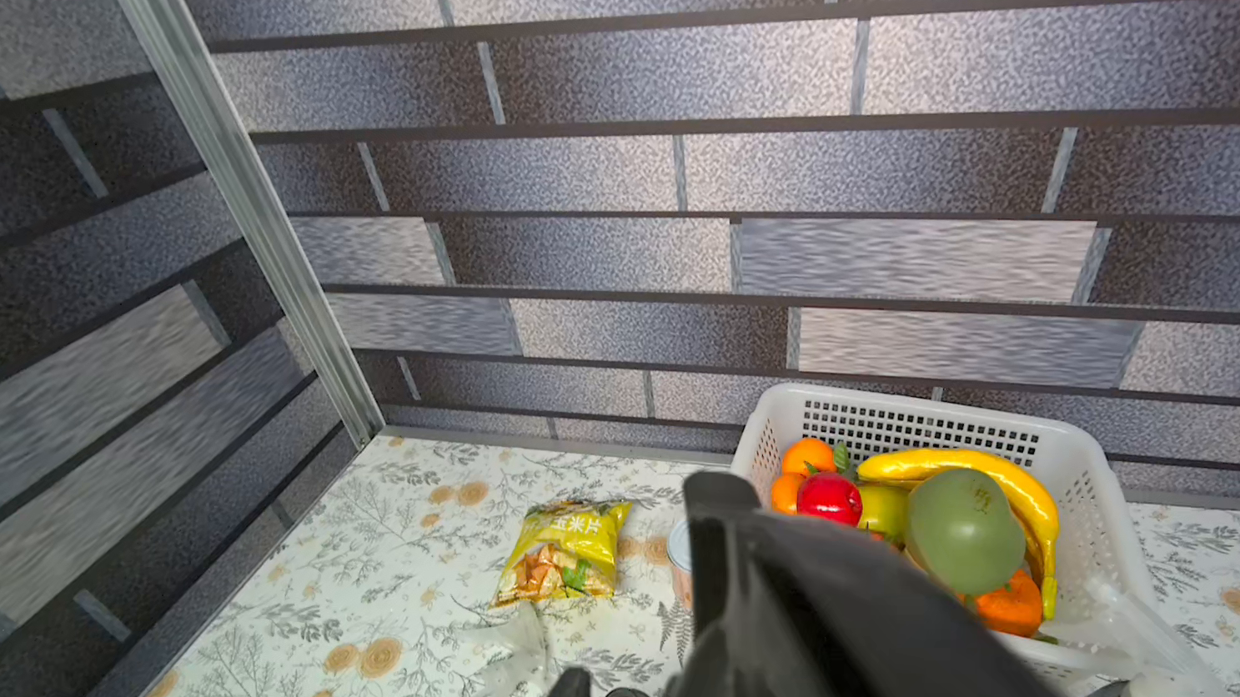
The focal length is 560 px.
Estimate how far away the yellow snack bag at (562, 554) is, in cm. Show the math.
Actual size ≈ 9.9 cm
Edge pixels: (558, 502), (567, 597)
Size in the image = sqrt((567 - 558)^2 + (597 - 502)^2) = 95 px
Depth = focal length * actual size / size in the image = 560 * 9.9 / 95 = 58.4 cm
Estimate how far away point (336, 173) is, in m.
0.646
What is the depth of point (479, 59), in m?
0.550
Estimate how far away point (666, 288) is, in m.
0.656
